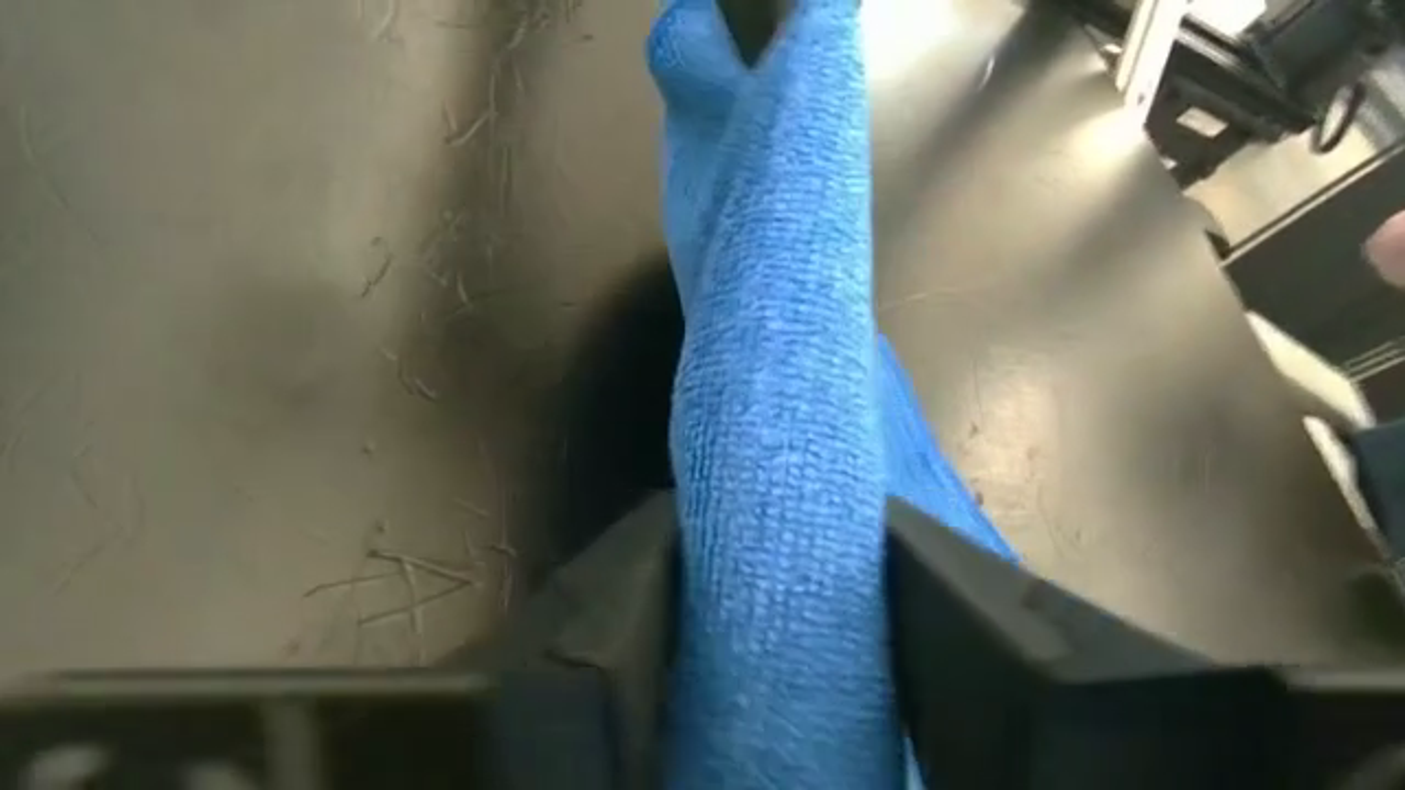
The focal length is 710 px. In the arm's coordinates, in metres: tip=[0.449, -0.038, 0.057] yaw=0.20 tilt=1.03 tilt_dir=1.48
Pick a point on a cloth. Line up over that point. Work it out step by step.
Cloth: pixel (767, 439)
Going straight down, the gripper lands at: (773, 526)
Error right in the picture ≈ -0.015 m
Error up in the picture ≈ -0.001 m
Picture right, in the arm's axes = (cos(yaw), sin(yaw)) = (cos(0.20), sin(0.20)) = (0.980, 0.199)
Picture up, in the arm's axes = (-sin(yaw), cos(yaw)) = (-0.199, 0.980)
Move = error right × picture right + error up × picture up = -0.015 × (0.980, 0.199) + (-0.001) × (-0.199, 0.980) = (-0.015, -0.004) m
Target = tip + move = (0.449, -0.038) + (-0.015, -0.004) = (0.434, -0.042) m
Distance to move = √((-0.015)² + (-0.004)²) = 0.016 m
Lined up before the move (within 0.02 m)? 0.016 < 0.02, so yes
